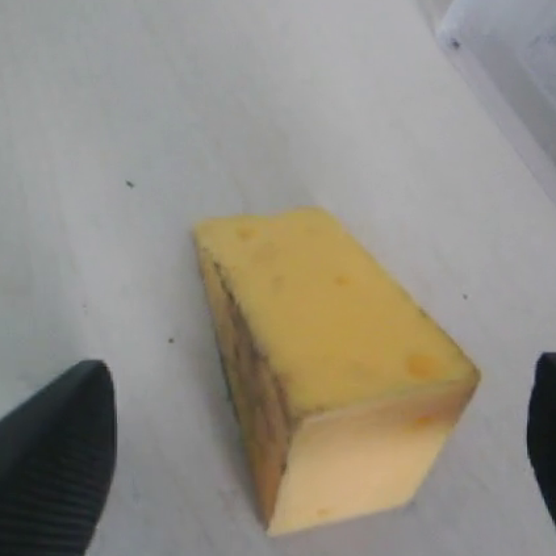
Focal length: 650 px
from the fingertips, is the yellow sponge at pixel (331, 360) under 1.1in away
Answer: yes
